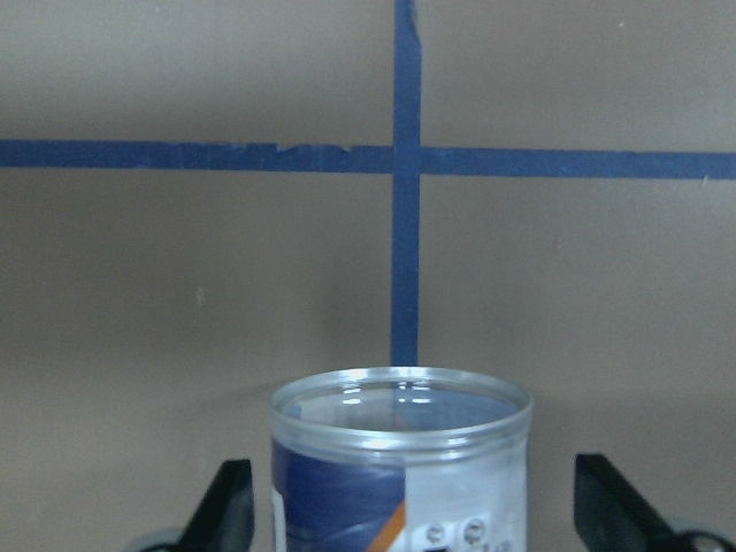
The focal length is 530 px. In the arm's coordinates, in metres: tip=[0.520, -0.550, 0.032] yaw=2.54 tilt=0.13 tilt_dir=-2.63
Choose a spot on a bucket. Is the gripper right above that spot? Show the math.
Bucket: pixel (403, 461)
Where the gripper would land: (410, 470)
Offset right in the image ≈ -0.006 m
Offset up in the image ≈ 0.015 m
Image right, in the arm's axes = (cos(yaw), sin(yaw)) = (cos(2.54), sin(2.54)) = (-0.824, 0.566)
Image up, in the arm's axes = (-sin(yaw), cos(yaw)) = (-0.566, -0.824)
Move = offset right × image right + offset up × image up = -0.006 × (-0.824, 0.566) + 0.015 × (-0.566, -0.824) = (-0.004, -0.016) m
Target = tip + move = (0.520, -0.550) + (-0.004, -0.016) = (0.516, -0.566) m
Length of the move = √((-0.004)² + (-0.016)²) = 0.016 m
Lined up (within 0.02 m)? 0.016 < 0.02, so yes
